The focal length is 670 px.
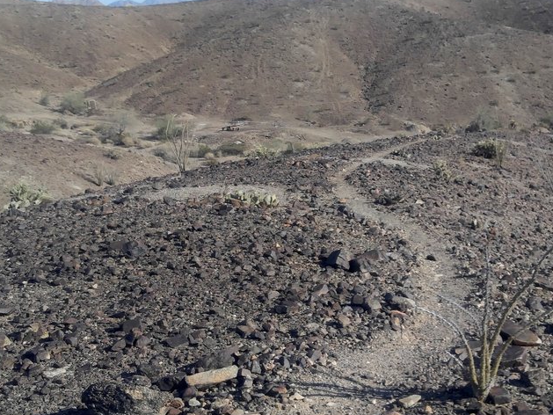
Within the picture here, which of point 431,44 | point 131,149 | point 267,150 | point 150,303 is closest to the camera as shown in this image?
point 150,303

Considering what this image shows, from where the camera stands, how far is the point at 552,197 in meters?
13.3

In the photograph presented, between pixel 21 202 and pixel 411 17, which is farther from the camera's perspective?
pixel 411 17

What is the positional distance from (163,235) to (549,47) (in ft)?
156

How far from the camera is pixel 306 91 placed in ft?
150

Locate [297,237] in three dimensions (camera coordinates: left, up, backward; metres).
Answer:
(-0.28, -0.40, -8.80)

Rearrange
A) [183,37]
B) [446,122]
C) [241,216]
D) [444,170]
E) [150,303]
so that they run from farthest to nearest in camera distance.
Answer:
[183,37]
[446,122]
[444,170]
[241,216]
[150,303]

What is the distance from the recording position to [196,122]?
3909 cm

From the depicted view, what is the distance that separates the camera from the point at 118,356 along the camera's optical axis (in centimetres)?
594

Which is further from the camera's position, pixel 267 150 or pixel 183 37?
pixel 183 37

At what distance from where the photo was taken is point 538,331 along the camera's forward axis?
6.69 meters

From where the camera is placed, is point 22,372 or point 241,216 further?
point 241,216

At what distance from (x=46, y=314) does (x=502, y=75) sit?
43.3 meters

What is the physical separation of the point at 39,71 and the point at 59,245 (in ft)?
153

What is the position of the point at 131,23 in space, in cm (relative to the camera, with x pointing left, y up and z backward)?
(1486, 1887, -6832)

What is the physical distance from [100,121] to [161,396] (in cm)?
3499

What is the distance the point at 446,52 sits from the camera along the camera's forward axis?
162 ft

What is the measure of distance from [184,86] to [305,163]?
34.1m

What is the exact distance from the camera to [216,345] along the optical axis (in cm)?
613

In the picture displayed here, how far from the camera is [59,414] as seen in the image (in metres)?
5.17

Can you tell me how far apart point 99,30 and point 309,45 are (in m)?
22.7

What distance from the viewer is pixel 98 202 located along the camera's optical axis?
438 inches

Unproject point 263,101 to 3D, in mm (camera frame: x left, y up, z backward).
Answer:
(862, 6913, -43514)
